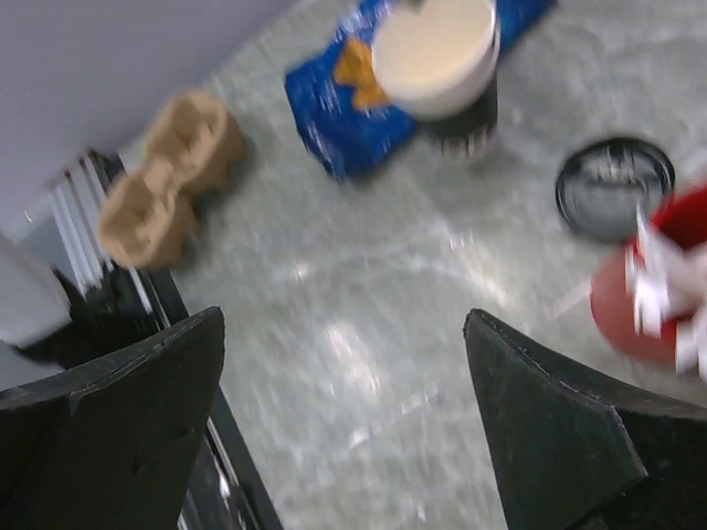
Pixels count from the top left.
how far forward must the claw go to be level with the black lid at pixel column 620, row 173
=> 22.7 centimeters
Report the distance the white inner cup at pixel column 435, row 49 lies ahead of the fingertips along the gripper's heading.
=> 25.8 centimeters
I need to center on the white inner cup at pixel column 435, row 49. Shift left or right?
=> Right
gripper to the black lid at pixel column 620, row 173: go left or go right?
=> Right
